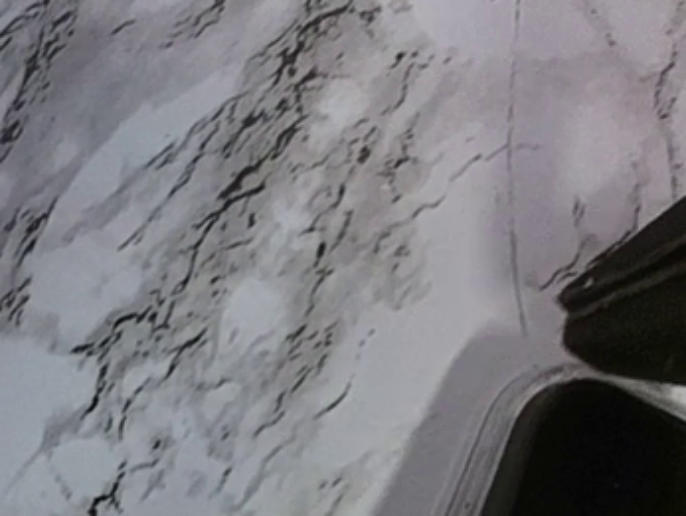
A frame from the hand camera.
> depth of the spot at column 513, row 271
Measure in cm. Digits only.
12.0
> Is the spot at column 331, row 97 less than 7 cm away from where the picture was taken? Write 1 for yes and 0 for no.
0
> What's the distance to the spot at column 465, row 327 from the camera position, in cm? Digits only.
11.7
